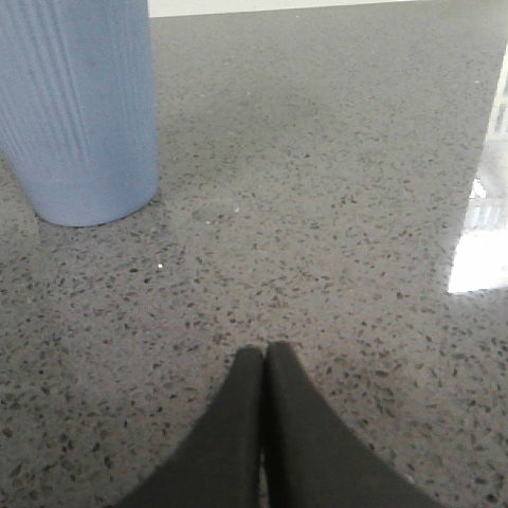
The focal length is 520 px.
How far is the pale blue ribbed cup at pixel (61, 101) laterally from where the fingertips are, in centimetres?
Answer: 7.2 left
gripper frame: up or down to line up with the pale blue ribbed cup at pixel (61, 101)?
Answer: up
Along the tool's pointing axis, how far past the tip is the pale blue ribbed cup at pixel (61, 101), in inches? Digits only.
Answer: 3.7
